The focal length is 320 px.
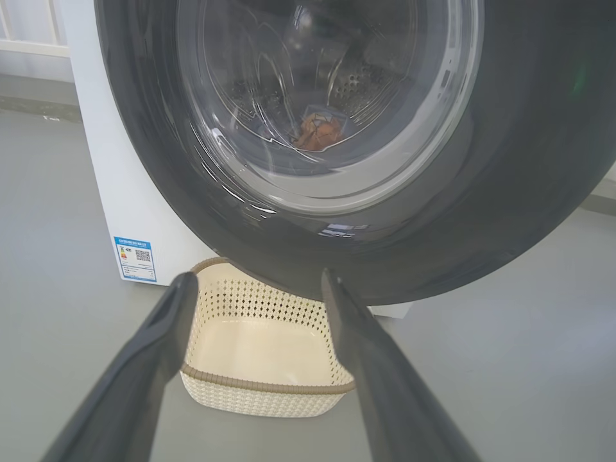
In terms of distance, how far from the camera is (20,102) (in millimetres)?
962

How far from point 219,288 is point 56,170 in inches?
27.06

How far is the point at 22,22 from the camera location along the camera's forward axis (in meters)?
0.920

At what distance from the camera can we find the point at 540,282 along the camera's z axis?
3.012ft

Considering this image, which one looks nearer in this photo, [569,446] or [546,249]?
[569,446]

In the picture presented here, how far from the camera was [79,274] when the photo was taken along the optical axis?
0.603 metres

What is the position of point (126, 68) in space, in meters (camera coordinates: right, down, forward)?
(-0.206, -0.186, 0.329)

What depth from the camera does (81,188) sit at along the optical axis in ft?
2.574

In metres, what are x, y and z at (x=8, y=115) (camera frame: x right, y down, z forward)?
(-1.084, -0.419, 0.977)

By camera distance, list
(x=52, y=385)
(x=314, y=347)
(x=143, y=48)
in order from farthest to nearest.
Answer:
(x=314, y=347) → (x=52, y=385) → (x=143, y=48)

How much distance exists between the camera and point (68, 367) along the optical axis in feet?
1.497

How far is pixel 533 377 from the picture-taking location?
2.138 feet

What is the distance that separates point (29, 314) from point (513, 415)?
0.872m

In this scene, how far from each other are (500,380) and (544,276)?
18.15 inches

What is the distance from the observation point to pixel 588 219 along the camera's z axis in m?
1.328

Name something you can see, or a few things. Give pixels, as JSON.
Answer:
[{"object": "basket", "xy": [262, 384]}]

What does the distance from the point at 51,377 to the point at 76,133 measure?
0.879m

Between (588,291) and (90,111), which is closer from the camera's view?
(90,111)
